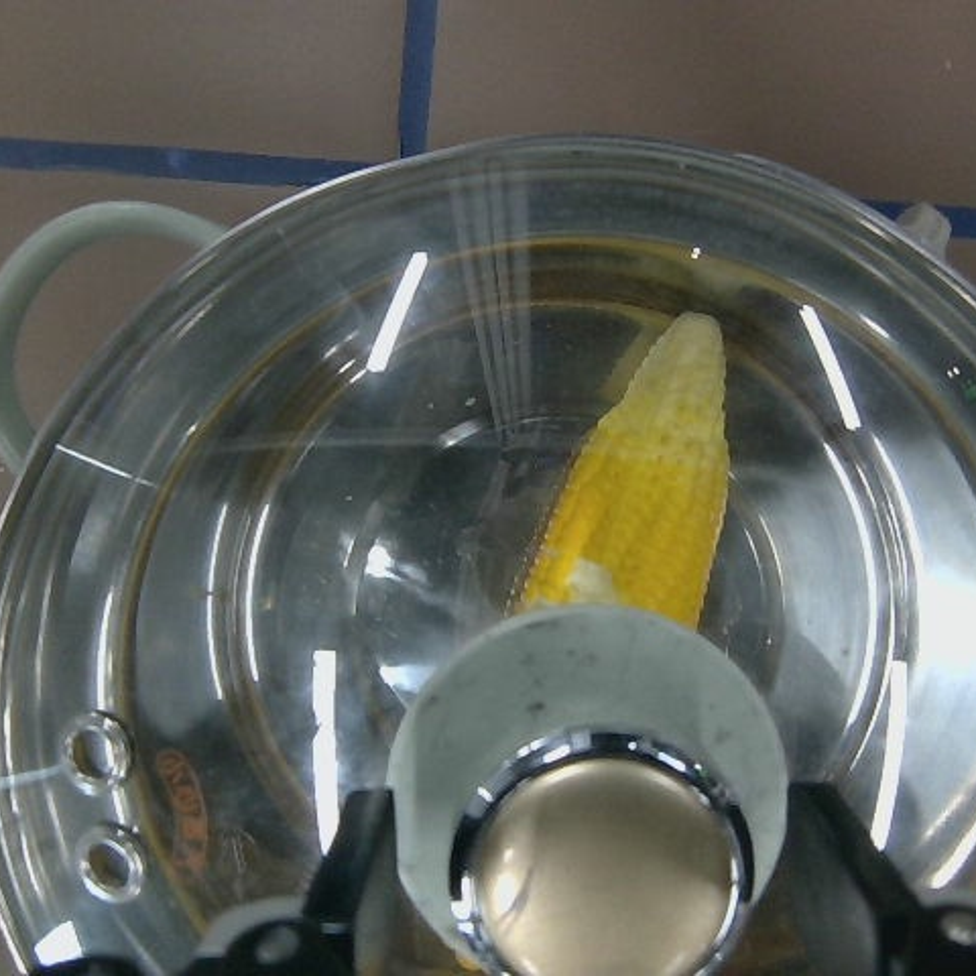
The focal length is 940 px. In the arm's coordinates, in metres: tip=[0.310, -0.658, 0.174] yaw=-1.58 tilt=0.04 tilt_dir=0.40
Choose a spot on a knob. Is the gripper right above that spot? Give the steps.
Knob: pixel (596, 863)
Going straight down, the gripper lands at: (590, 835)
Offset right in the picture: about 0.000 m
Offset up in the picture: about 0.005 m, after correcting for the viewing angle (in raw pixels, the point is below the landing spot)
Picture right, in the arm's axes = (cos(yaw), sin(yaw)) = (cos(-1.58), sin(-1.58)) = (-0.009, -1.000)
Picture up, in the arm's axes = (-sin(yaw), cos(yaw)) = (1.000, -0.009)
Move = offset right * picture right + offset up * picture up = 0.000 * (-0.009, -1.000) + 0.005 * (1.000, -0.009) = (0.005, 0.000) m
New position = tip + move = (0.310, -0.658) + (0.005, 0.000) = (0.315, -0.658) m
Length of the move = sqrt(0.005^2 + 0.000^2) = 0.005 m
Lined up (within 0.02 m)? 0.005 < 0.02, so yes
